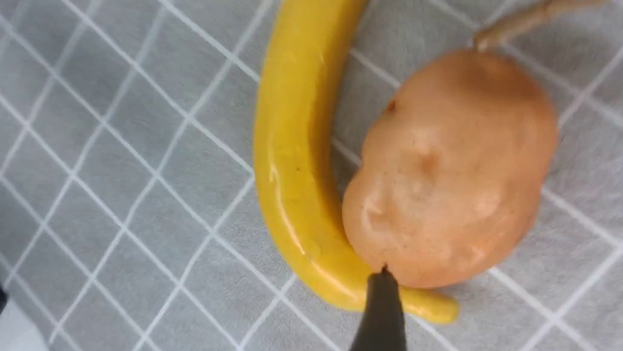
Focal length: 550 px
camera to the surface at x=323, y=340 distance pls
[inches]
10.6 inches.
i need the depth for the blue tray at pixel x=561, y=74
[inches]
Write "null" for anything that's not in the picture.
null
